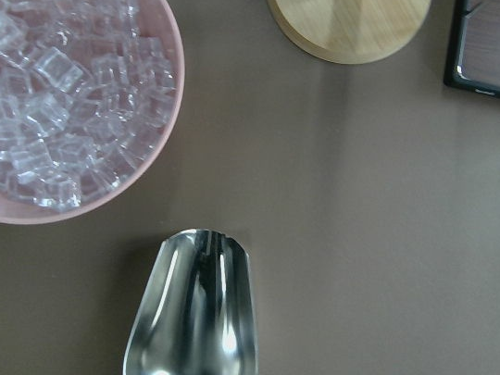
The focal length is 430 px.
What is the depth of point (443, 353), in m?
0.369
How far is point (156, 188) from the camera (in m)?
0.379
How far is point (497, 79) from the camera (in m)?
0.395
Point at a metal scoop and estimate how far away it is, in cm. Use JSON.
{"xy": [193, 326], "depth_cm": 34.3}
